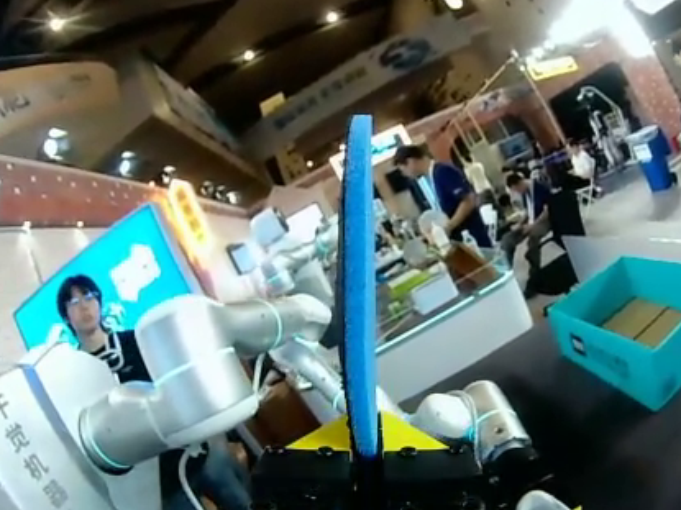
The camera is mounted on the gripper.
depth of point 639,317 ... 62 cm
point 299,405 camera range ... 187 cm
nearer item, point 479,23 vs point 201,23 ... point 201,23
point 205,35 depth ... 437 cm
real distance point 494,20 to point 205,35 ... 503 cm
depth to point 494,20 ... 490 cm
